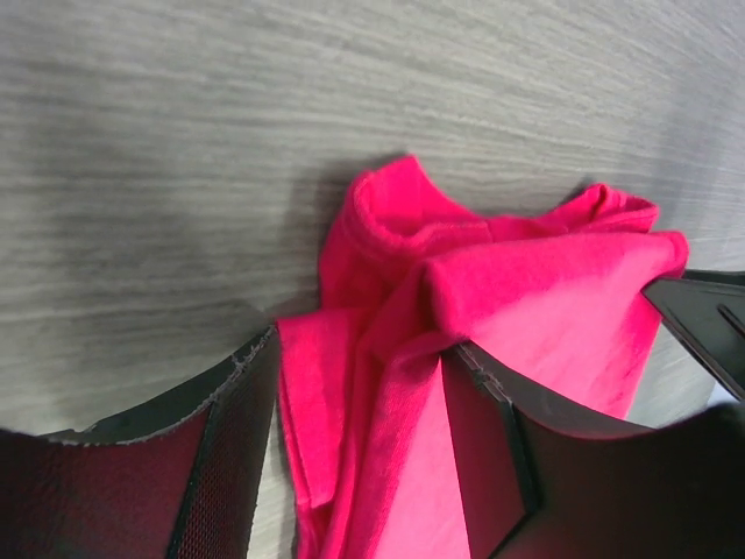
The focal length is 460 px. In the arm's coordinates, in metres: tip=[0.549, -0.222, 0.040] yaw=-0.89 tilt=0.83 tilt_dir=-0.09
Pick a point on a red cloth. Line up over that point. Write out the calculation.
Red cloth: at (423, 274)
Where the gripper would land: (346, 328)
Offset right in the picture ≈ 0.017 m
Offset up in the picture ≈ 0.021 m
Picture right, in the arm's axes = (cos(yaw), sin(yaw)) = (cos(-0.89), sin(-0.89)) = (0.629, -0.777)
Picture up, in the arm's axes = (-sin(yaw), cos(yaw)) = (0.777, 0.629)
Move = offset right × picture right + offset up × picture up = 0.017 × (0.629, -0.777) + 0.021 × (0.777, 0.629) = (0.027, 0.000) m
New position = tip + move = (0.549, -0.222) + (0.027, 0.000) = (0.576, -0.222) m
Distance to move = √(0.027² + 0.000²) = 0.027 m
Already lined up (within 0.02 m)? 0.027 ≥ 0.02, so no
